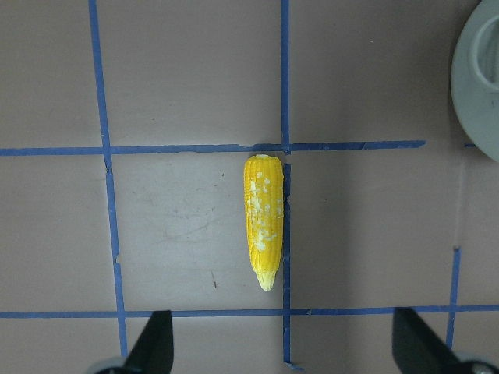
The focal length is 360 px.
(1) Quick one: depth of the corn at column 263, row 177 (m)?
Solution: Around 0.433m.
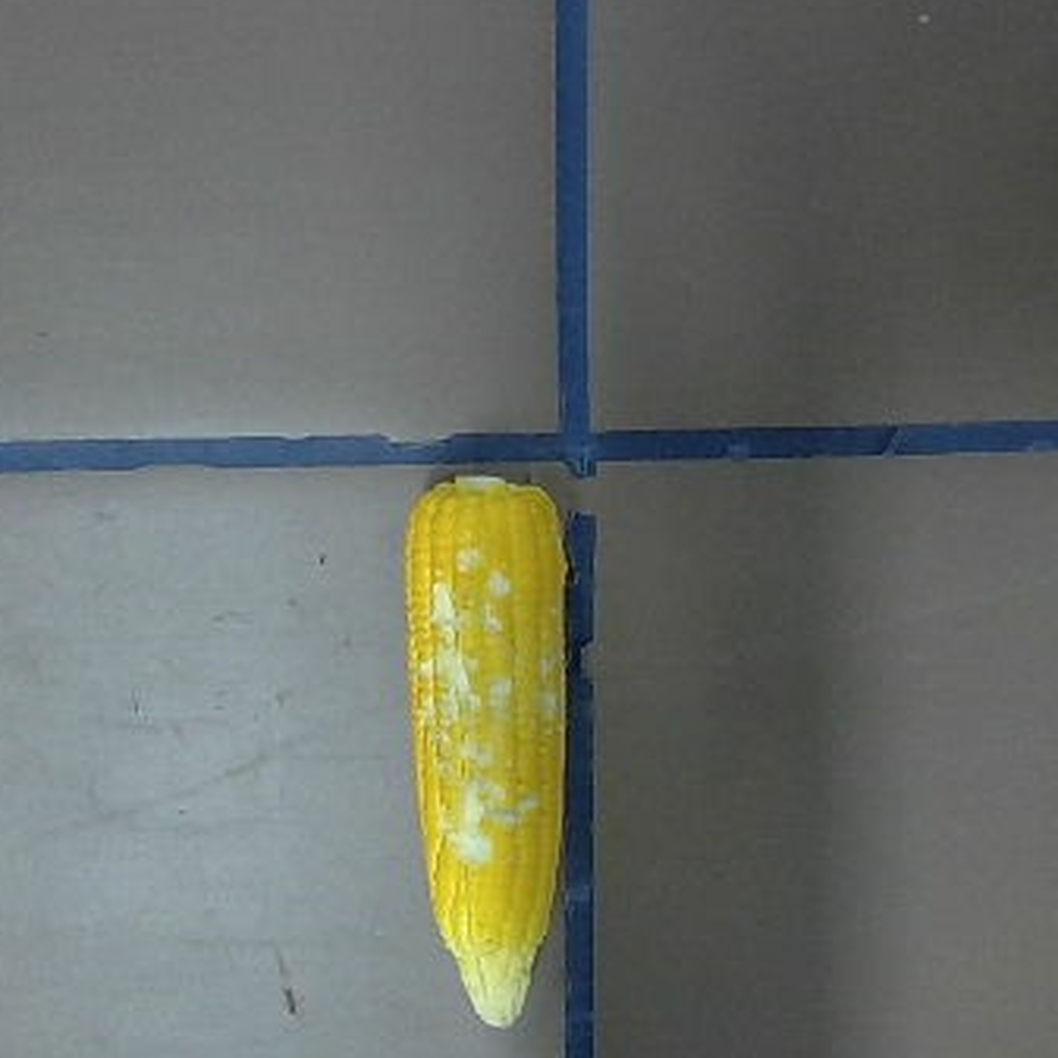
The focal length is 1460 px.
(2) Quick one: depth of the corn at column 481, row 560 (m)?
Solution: Around 0.432m.
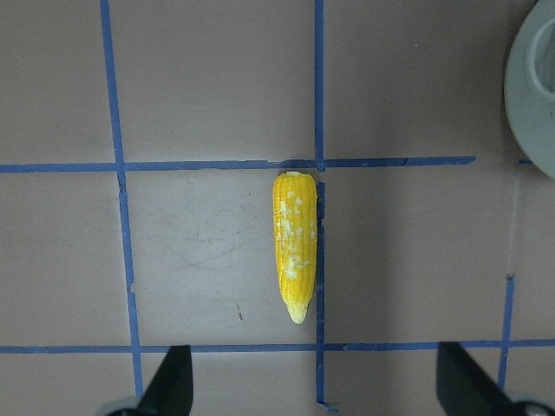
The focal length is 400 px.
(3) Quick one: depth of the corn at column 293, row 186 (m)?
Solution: Around 0.432m.
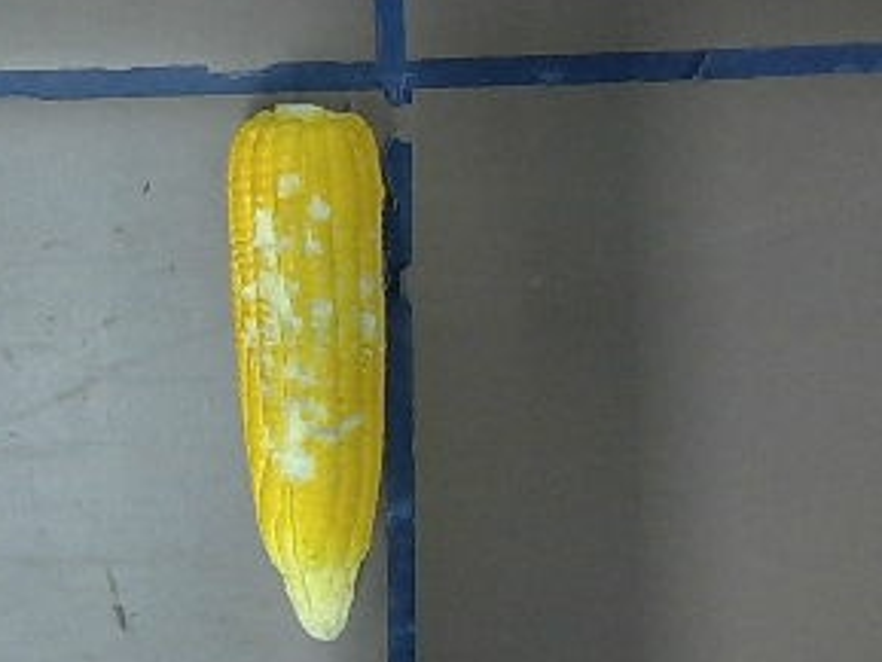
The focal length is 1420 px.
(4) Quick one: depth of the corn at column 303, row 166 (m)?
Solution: Around 0.431m.
